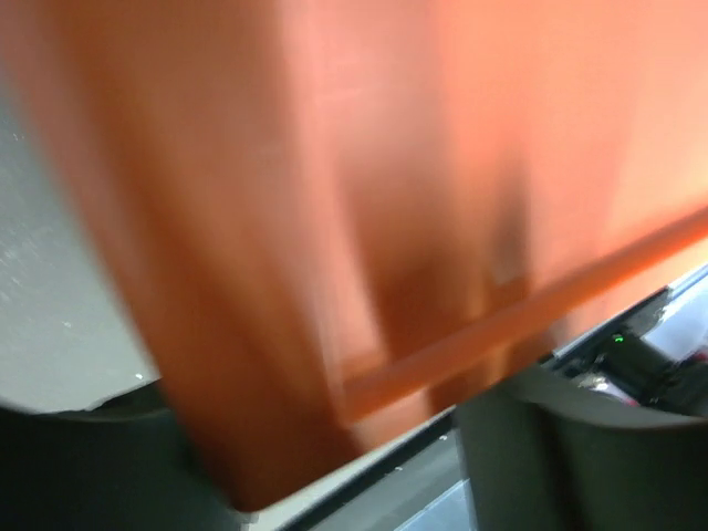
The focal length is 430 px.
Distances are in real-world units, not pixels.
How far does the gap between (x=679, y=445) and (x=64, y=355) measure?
0.711ft

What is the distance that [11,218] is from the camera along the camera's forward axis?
0.492 ft

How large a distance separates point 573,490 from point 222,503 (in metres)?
0.070

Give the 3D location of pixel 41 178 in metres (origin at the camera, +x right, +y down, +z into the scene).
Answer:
(-0.110, -0.030, 0.148)

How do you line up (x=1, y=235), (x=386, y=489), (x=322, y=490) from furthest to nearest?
(x=386, y=489), (x=322, y=490), (x=1, y=235)

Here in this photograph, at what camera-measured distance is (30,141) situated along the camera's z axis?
0.141 meters

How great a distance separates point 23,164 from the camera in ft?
0.471

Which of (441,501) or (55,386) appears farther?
(441,501)

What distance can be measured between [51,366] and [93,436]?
17.0 centimetres

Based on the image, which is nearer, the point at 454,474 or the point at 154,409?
the point at 154,409

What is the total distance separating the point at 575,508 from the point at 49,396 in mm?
217

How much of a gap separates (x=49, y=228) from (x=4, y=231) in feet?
0.042

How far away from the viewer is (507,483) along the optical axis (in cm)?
8.7

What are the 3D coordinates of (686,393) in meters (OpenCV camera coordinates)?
(0.314, 0.122, 0.410)

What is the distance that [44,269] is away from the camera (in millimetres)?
164

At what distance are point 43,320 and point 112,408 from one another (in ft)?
0.440

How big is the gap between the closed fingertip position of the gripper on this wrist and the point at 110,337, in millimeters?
122

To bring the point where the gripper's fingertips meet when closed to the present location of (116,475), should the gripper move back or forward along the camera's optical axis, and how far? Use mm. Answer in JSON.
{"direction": "back", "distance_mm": 91}

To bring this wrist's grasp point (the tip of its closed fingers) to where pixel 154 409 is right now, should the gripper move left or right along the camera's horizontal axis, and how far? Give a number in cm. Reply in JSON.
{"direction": "left", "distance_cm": 3.5}

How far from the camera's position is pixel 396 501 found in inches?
17.52

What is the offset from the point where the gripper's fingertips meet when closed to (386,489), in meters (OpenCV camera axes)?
(0.025, 0.199, 0.271)

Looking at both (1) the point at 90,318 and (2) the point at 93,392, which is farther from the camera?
(2) the point at 93,392

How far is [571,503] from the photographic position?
0.211ft

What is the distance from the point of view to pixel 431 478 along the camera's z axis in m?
0.460

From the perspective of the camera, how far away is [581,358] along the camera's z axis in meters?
0.476

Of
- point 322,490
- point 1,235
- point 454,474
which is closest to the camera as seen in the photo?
point 1,235

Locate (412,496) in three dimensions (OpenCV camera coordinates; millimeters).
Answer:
(56, 245, 458)
